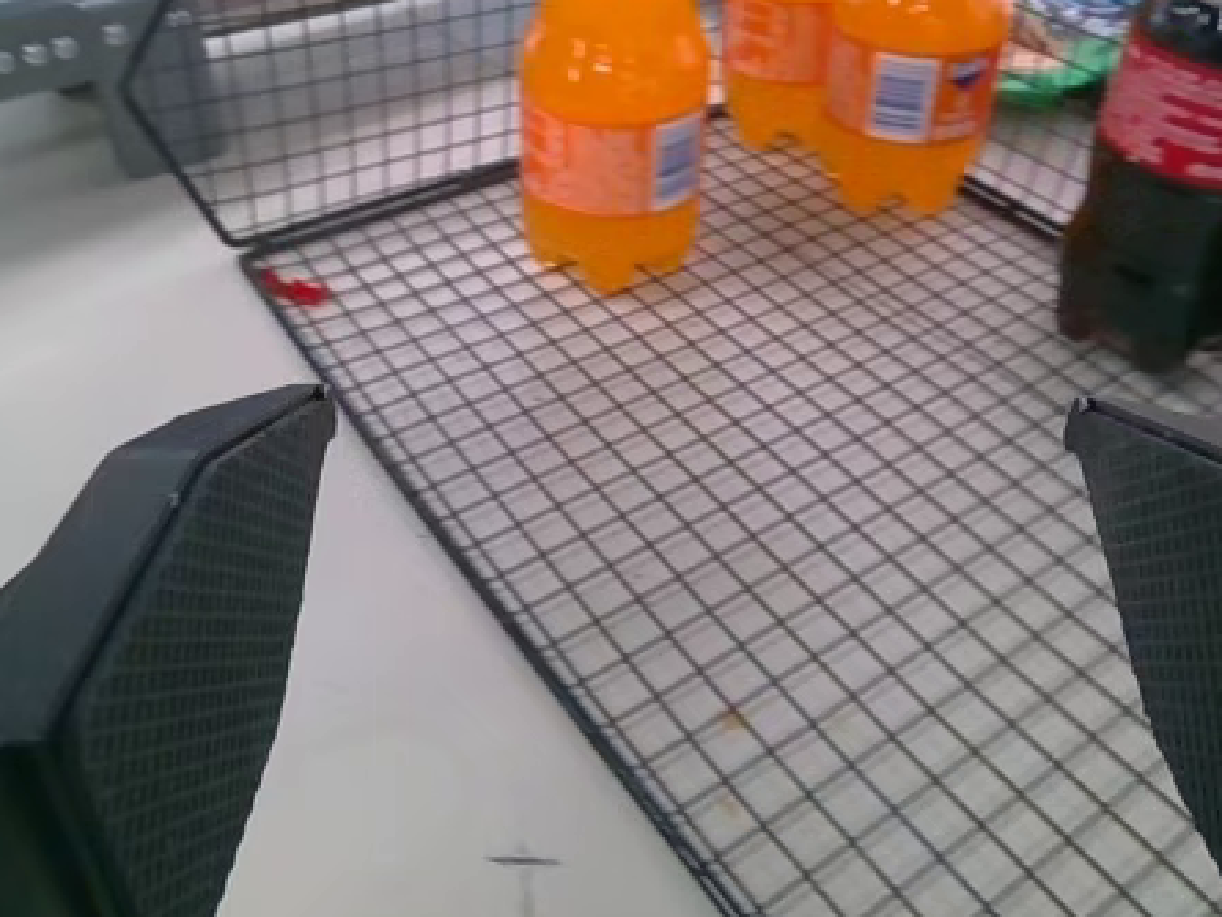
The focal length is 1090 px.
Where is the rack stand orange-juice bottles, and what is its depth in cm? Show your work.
Location: (613, 45)
Edge pixels: (528, 23), (704, 23)
Apparent span = 704 - 528 = 176 px
True span: about 5.4 cm
Distance = focal length * true span / apparent span = 1090 * 5.4 / 176 = 33.4 cm
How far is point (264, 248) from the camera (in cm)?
40.1
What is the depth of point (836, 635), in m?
0.27
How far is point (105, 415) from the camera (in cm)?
33.3
